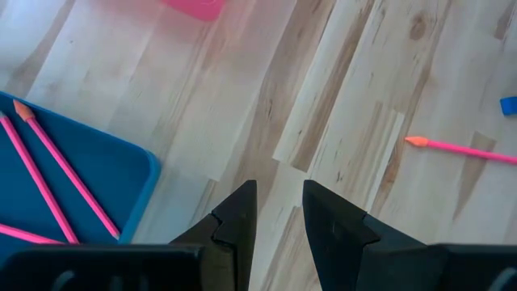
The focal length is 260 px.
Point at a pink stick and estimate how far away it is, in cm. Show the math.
Position in the image: (60, 158)
Edge pixels: (30, 118), (118, 237)
Size in the image = sqrt((118 - 30)**2 + (237 - 118)**2) = 148 px
True size ~ 15.3 cm
Distance from the camera = focal length * true size / size in the image = 260 * 15.3 / 148 = 26.9 cm
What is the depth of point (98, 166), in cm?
27.8
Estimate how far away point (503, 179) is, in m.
0.328
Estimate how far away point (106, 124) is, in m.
0.283
